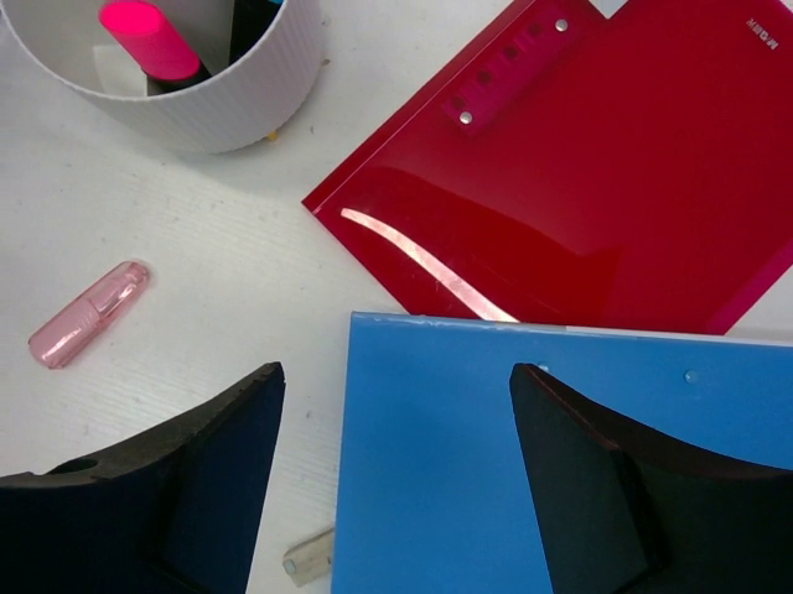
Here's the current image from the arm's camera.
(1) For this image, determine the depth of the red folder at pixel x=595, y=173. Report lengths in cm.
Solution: 30.7
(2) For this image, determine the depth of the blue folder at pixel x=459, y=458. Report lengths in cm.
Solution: 28.1
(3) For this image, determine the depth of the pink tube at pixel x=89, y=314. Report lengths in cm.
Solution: 30.4
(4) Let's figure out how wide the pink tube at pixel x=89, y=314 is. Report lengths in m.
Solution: 0.027
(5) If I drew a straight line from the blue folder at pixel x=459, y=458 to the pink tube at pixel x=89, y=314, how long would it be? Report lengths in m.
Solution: 0.245
